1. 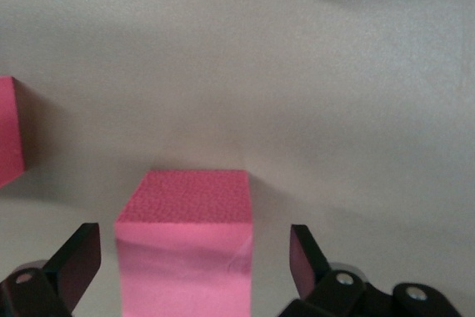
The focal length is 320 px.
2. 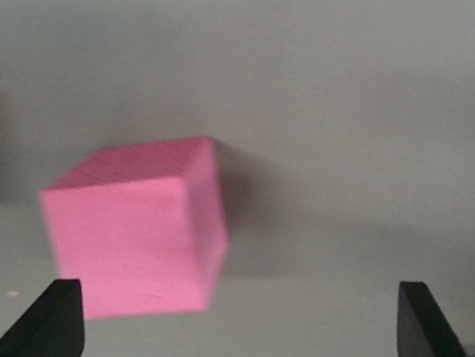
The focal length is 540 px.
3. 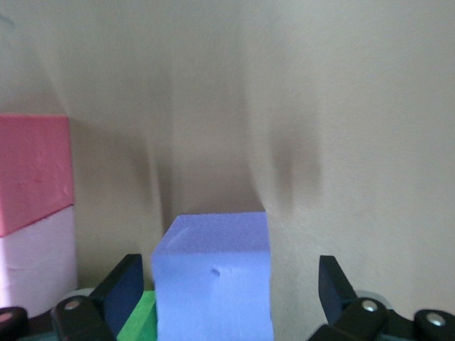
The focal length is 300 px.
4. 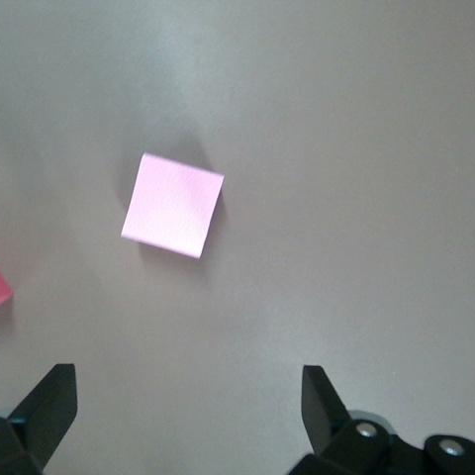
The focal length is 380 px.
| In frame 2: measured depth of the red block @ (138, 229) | 0.21 m |
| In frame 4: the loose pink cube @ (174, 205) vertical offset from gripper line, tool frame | up 0.08 m |
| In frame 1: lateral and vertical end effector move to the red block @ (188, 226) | left 0.00 m and up 0.02 m |
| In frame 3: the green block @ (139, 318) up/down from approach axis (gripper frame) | down 0.04 m |
